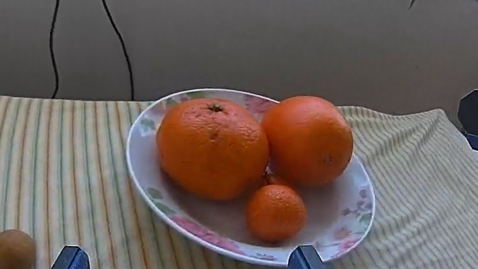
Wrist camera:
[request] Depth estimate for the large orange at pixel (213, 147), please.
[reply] 9.2 in.
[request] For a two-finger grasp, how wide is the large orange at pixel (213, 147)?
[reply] 2.8 in.
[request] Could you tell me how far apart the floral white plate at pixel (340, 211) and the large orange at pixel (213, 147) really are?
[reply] 4.2 in.
